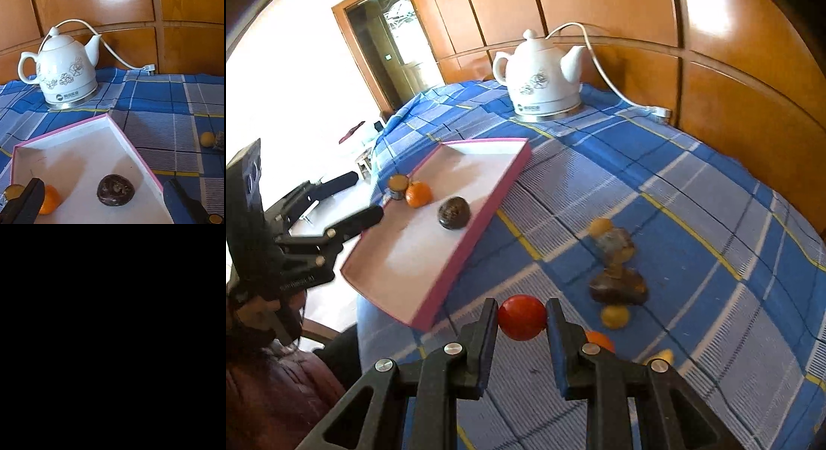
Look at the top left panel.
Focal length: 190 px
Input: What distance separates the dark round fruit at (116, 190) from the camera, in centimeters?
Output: 21.7cm.
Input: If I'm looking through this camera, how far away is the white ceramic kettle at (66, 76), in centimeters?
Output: 40.9cm.
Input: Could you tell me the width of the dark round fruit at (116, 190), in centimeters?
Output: 4.5cm.
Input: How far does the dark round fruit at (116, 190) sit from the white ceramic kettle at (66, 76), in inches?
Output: 11.5in.
